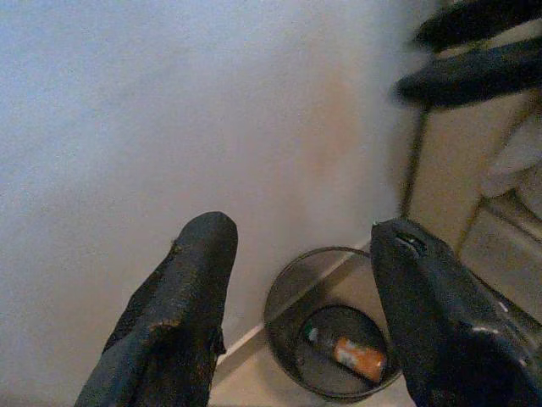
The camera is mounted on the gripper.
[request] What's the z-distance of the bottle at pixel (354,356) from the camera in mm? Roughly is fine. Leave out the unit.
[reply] 663
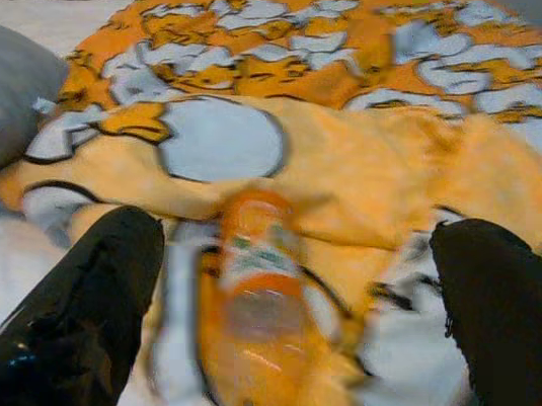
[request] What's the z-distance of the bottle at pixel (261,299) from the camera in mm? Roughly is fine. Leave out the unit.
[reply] 229
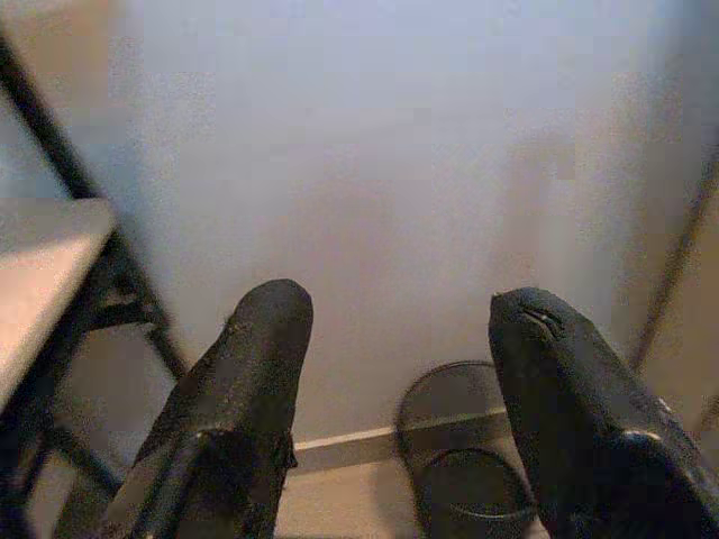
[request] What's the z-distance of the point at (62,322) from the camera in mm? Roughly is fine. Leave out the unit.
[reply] 406
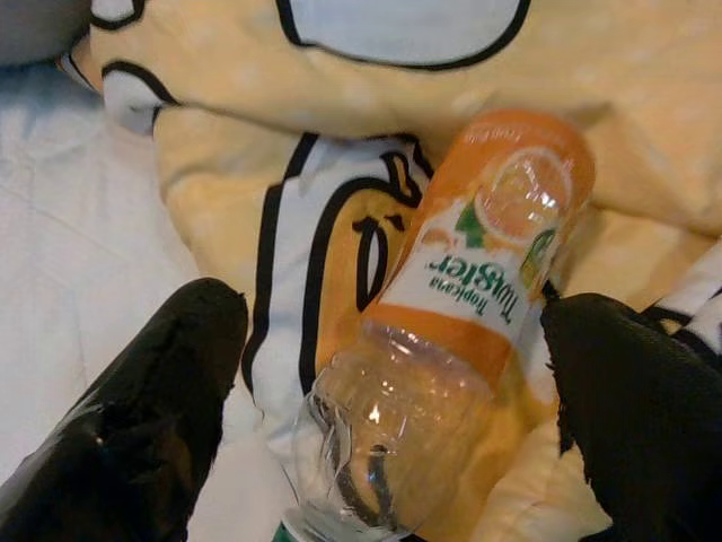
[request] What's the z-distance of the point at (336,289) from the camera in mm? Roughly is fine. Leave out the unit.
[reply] 182
